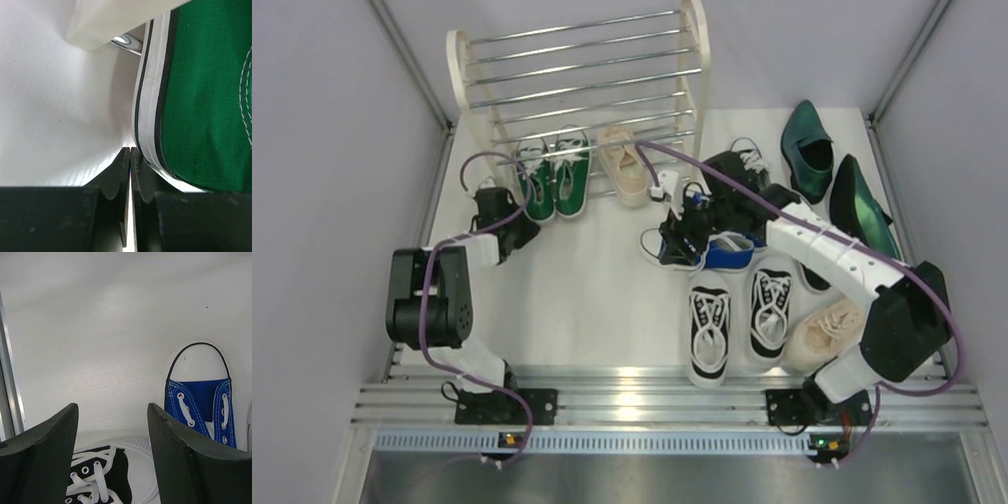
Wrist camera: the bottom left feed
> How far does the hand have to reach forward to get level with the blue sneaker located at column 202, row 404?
5.5 centimeters
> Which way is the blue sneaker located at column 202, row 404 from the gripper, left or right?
right
